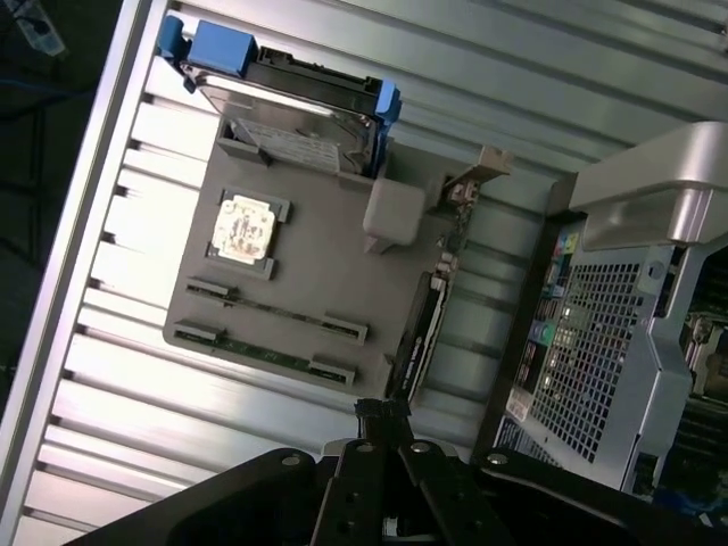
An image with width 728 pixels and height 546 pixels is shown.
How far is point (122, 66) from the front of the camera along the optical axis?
1.193ft

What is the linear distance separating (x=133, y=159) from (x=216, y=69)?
195 mm

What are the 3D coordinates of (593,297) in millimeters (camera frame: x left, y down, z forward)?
(-147, 12, 283)

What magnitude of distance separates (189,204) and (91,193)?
83mm

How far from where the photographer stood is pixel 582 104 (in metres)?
0.37

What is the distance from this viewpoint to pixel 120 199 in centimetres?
36.7

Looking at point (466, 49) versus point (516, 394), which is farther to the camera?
point (466, 49)

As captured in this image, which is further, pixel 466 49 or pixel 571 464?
pixel 466 49

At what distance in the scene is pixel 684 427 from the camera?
0.36 meters

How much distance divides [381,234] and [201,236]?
19.2 cm

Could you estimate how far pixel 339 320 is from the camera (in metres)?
0.35

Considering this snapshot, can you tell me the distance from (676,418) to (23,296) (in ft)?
4.52

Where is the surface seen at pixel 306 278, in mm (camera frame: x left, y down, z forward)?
(45, 0, 360)

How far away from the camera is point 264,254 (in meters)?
0.35

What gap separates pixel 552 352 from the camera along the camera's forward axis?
0.31 m

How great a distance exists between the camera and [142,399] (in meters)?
0.37

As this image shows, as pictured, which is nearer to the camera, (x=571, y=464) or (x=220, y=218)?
(x=571, y=464)
